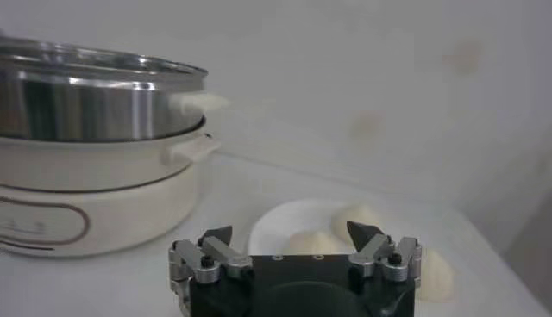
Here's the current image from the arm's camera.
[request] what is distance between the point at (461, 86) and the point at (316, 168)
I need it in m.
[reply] 0.344 meters
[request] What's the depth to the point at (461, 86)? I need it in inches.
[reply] 22.4 inches
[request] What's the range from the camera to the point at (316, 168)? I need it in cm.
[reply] 68.3 centimeters
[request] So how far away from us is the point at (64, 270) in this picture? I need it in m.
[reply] 0.292 meters
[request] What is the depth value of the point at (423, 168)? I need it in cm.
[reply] 63.0 centimeters
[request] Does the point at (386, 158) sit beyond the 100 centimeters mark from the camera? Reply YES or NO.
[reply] NO
